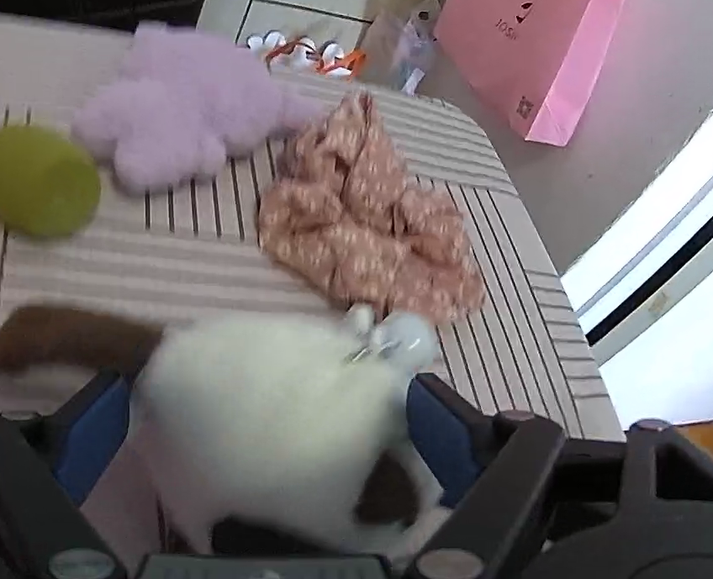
- how far away is the surface at (634, 258) from the camera in this shot
(Unit: inches) Roughly is fine. Say it as you would aloud.
- thirty-two inches
- What depth would a depth sensor at the camera report for the surface at (646, 261) in inches? Roughly is fine. Say it as you would aloud.
- thirty-three inches
- Is the camera more than 20 inches away from the surface at (257, 104)? Answer yes or no.
- no
- The surface at (168, 39) is further than the surface at (422, 434) by how much in inches? Roughly is fine. Say it as you would aloud.
- five inches
- Find out if the surface at (322, 425) is farther than 2.4 inches from the camera
Answer yes or no.
- yes
- What's the z-distance of the surface at (338, 207) from the camera in inches? Roughly is fine. Say it as you would aloud.
- ten inches
